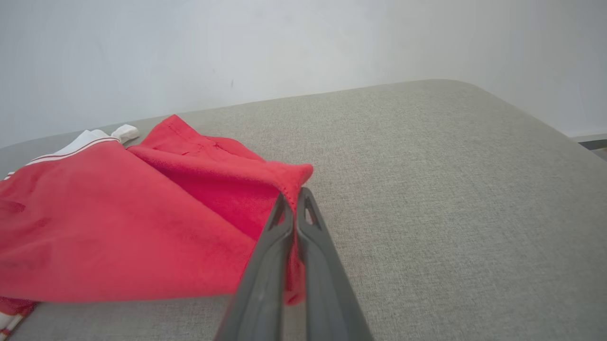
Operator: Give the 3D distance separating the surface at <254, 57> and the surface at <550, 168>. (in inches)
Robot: Roughly 21.1 inches.
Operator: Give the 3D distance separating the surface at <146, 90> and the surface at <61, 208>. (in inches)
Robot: Roughly 18.8 inches.
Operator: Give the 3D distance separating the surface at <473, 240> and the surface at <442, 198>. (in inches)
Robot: Roughly 1.6 inches.
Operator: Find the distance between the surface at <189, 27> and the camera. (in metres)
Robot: The depth is 0.471 metres.
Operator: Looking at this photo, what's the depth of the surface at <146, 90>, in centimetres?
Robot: Approximately 54.5 centimetres.
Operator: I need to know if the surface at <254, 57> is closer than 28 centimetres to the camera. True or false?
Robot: false
